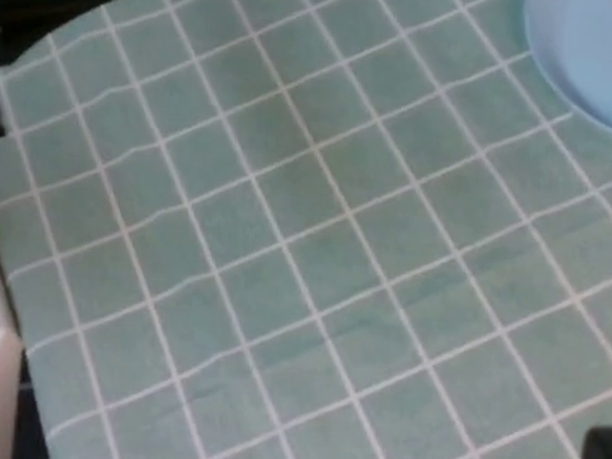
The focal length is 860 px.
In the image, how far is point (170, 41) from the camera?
545mm

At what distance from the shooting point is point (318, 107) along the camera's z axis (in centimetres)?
50.3

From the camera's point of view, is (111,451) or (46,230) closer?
(111,451)

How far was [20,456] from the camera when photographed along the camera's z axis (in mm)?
456

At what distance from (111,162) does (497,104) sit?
225mm

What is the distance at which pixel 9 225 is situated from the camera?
1.649 ft

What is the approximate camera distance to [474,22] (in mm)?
511

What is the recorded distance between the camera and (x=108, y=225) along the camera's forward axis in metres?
0.491

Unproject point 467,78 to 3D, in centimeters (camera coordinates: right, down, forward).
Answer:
(9.2, -8.6, 49.3)

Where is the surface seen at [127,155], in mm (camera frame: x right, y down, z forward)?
(-106, -44, 511)

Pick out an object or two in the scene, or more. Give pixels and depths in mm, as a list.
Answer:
- plate [602, 43]: 487 mm

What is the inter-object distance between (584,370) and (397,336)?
89 millimetres

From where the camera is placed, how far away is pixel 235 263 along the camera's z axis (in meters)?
0.466

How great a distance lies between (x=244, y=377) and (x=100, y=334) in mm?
85

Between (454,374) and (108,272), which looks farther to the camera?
(108,272)

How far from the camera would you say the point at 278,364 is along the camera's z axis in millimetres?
435

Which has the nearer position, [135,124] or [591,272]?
[591,272]

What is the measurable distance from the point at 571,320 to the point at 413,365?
7.9 cm
